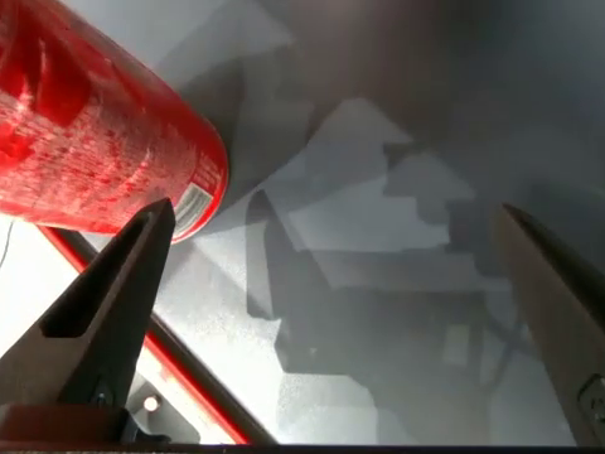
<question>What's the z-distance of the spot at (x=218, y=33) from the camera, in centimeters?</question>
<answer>Close to 21.6 centimeters.</answer>
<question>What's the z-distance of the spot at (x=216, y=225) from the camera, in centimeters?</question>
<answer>Close to 20.2 centimeters.</answer>
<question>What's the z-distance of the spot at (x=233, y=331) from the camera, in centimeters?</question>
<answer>Close to 19.4 centimeters.</answer>
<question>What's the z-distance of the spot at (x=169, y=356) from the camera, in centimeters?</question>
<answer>Close to 19.4 centimeters.</answer>
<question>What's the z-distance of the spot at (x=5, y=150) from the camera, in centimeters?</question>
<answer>Close to 8.7 centimeters.</answer>
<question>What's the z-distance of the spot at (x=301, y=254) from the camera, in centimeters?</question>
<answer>Close to 19.7 centimeters.</answer>
